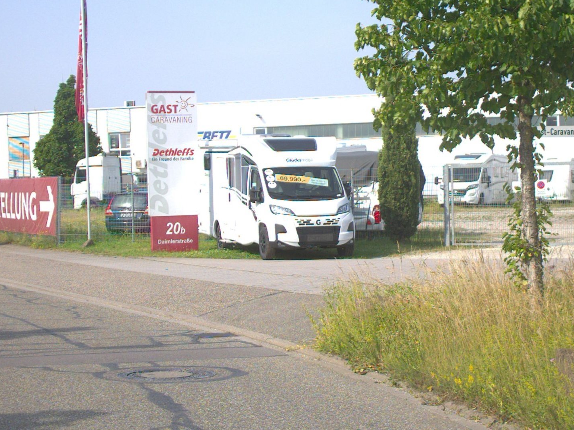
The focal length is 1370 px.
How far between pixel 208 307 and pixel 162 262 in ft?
35.9

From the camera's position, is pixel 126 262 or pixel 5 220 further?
pixel 5 220

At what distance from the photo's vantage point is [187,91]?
33.8 metres

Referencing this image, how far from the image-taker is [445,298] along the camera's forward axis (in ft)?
39.2

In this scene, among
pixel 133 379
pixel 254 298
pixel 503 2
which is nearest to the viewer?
pixel 503 2

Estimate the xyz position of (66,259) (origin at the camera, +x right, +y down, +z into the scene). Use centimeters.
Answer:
(-537, 107, 3335)

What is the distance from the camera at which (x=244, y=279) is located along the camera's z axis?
24.3 metres

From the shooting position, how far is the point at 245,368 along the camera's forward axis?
40.7ft

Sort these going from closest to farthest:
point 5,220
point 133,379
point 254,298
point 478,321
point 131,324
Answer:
point 478,321, point 133,379, point 131,324, point 254,298, point 5,220

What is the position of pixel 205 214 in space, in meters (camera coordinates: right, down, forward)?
(-2.02, -0.01, 34.04)

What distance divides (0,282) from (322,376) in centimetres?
1660

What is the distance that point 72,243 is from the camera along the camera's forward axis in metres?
39.2

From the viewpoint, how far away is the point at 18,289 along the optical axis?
2455cm

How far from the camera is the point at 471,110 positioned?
1179 cm

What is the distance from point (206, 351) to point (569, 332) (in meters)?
5.24

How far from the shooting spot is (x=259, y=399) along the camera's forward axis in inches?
414

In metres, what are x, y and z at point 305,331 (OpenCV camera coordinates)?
(0.21, 1.31, 15.42)

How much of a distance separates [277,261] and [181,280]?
468 centimetres

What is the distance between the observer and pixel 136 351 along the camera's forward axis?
1405 cm

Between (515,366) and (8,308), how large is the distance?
480 inches

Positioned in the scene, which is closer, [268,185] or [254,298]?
[254,298]

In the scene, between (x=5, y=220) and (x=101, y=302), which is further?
(x=5, y=220)

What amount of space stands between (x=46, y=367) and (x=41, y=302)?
9.05 meters
